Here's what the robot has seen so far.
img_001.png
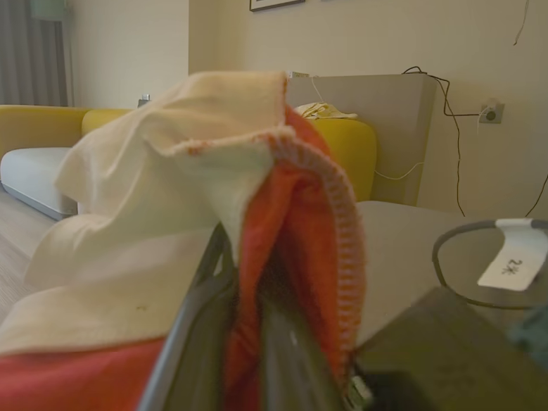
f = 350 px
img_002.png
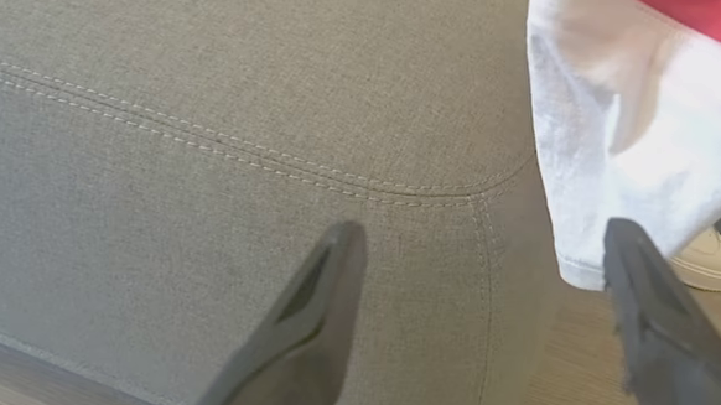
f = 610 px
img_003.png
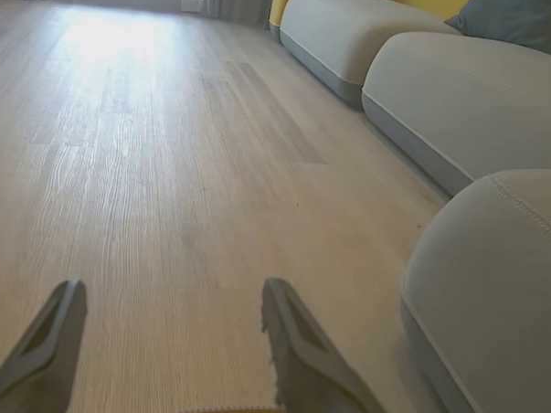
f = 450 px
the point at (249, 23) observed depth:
3.38 meters.
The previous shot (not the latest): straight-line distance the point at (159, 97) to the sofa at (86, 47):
0.05 meters.
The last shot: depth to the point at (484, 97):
1.25 meters.
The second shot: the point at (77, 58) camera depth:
0.35 meters.
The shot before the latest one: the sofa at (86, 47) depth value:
0.35 meters.
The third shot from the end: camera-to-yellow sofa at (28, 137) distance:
2.35 meters.
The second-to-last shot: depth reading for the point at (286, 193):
0.32 meters.
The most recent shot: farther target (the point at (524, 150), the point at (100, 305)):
The point at (524, 150).
